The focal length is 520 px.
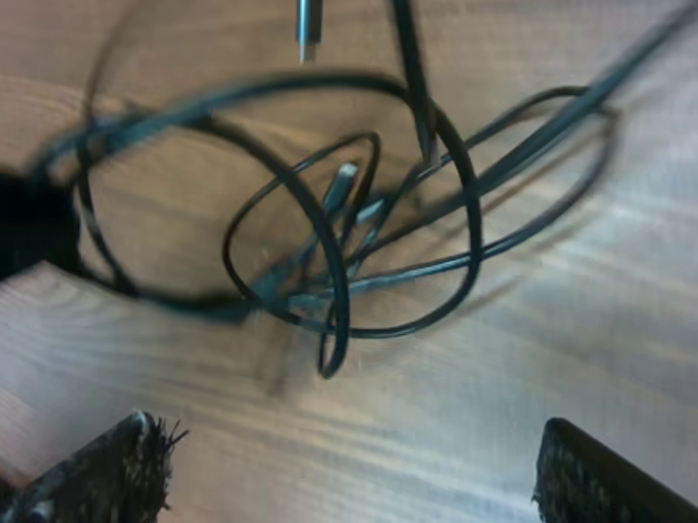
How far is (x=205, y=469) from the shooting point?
37.8 centimetres

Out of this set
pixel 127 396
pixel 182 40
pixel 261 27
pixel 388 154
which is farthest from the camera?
pixel 127 396

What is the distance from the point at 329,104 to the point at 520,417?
0.713 ft

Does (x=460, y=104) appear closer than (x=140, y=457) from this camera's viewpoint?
No

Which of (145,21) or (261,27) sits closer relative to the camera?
(261,27)

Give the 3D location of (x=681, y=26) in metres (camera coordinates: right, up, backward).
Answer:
(0.159, 0.113, -0.240)

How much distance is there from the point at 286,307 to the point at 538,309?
0.159m

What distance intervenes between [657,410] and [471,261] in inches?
4.61

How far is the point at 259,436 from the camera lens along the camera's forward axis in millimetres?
356

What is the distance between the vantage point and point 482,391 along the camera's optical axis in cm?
28.7

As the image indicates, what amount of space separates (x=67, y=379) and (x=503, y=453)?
1.193 feet

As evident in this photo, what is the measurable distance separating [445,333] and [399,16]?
0.189 meters

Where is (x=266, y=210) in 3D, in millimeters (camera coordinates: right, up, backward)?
(-56, 34, -349)

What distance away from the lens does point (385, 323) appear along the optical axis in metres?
0.312

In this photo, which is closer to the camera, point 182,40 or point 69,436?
point 182,40

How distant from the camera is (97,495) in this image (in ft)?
0.225

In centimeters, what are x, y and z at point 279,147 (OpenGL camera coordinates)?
(-4.6, 7.6, -34.3)

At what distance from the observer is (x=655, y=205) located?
24.7 cm

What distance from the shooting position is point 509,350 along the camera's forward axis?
0.918 ft

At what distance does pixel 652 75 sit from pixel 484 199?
10.0 centimetres

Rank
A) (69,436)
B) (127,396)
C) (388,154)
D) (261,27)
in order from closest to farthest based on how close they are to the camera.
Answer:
(388,154) < (261,27) < (127,396) < (69,436)

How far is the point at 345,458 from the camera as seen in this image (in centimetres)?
32.7

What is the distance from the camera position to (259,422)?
0.356 meters
